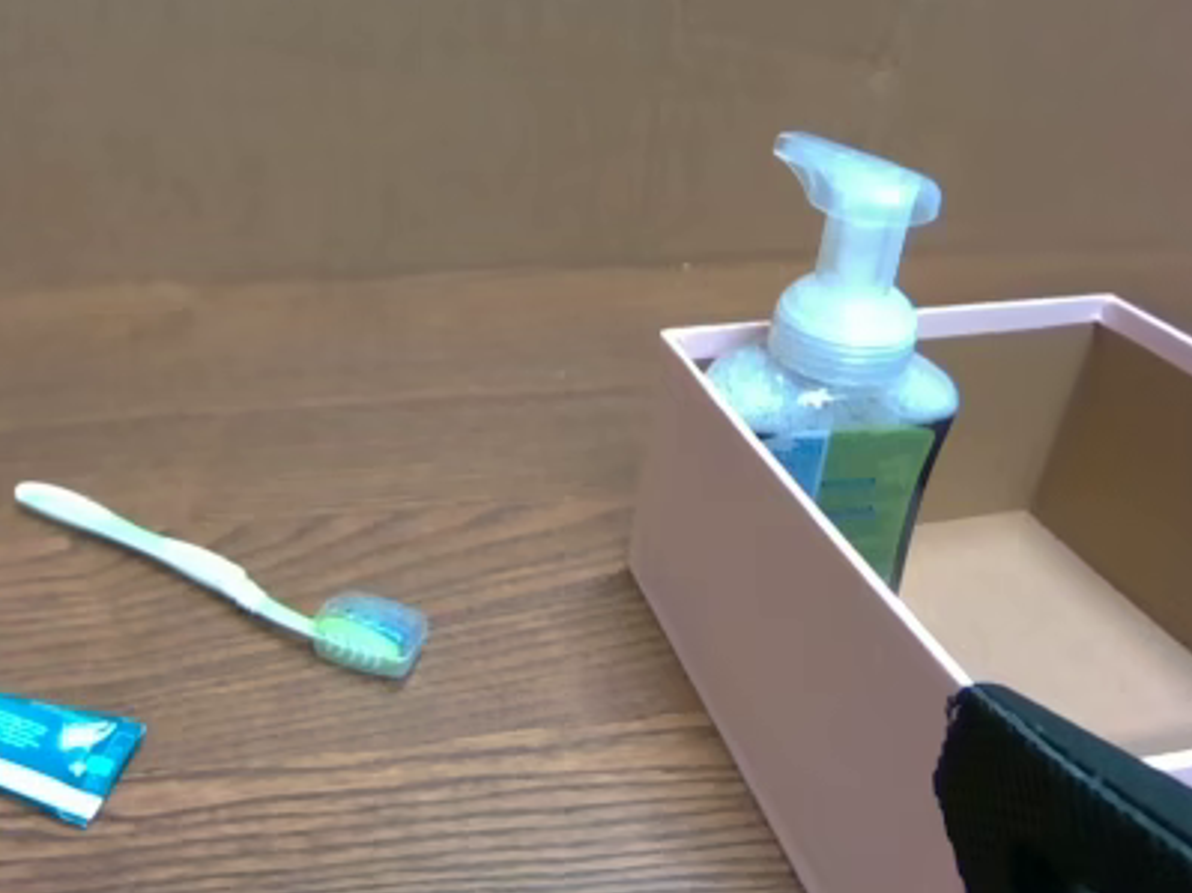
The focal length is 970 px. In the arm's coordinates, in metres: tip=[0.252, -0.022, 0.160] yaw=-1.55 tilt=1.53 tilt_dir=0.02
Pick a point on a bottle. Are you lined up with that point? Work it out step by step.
Bottle: pixel (832, 386)
Going straight down, the gripper lands: below the image
Gap right in the image ~ 0.113 m
Gap up in the image ~ 0.190 m
Image right, in the arm's axes = (cos(yaw), sin(yaw)) = (cos(-1.55), sin(-1.55)) = (0.021, -1.000)
Image up, in the arm's axes = (-sin(yaw), cos(yaw)) = (1.000, 0.021)
Move = gap right * image right + gap up * image up = 0.113 * (0.021, -1.000) + 0.190 * (1.000, 0.021) = (0.192, -0.109) m
Goal = tip + move = (0.252, -0.022) + (0.192, -0.109) = (0.444, -0.131) m
Distance to move = sqrt(0.192**2 + (-0.109)**2) = 0.221 m
Lined up (within 0.02 m)? 0.221 >= 0.02, so no
